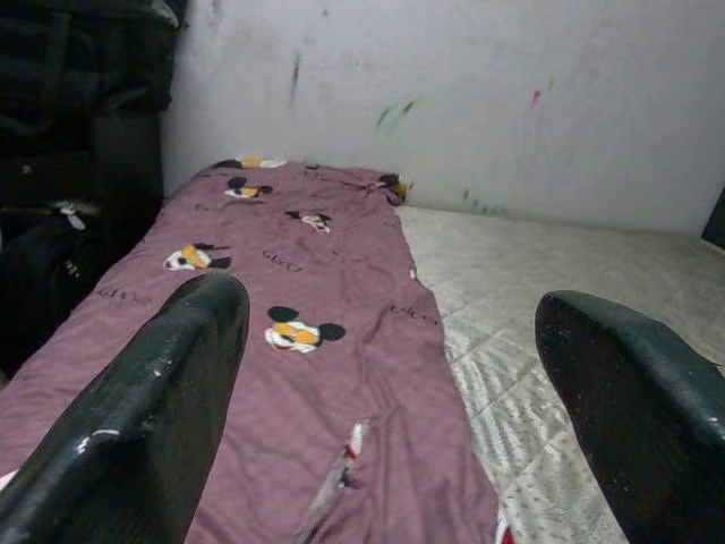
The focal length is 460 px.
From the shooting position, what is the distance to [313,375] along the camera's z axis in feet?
2.252

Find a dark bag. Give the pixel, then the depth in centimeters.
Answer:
[45, 261], 103.8 centimeters

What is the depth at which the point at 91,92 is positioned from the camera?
0.999 metres

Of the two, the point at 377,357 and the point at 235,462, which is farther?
the point at 377,357

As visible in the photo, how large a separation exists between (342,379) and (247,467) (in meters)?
0.199

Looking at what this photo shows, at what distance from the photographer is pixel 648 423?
0.067 meters

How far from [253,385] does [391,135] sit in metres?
1.019

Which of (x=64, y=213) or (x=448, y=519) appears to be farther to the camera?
(x=64, y=213)

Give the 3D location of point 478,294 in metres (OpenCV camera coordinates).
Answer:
(0.251, 0.050, 1.024)

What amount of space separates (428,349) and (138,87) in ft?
2.904

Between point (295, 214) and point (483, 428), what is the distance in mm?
754

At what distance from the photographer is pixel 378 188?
1.433m

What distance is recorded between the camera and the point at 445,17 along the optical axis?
131.7 centimetres

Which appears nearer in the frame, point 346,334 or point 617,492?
point 617,492

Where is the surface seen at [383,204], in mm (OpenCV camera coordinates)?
(54, -201, 1387)

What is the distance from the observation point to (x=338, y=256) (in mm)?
1046

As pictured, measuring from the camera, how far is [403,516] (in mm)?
431

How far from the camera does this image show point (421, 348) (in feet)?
2.538
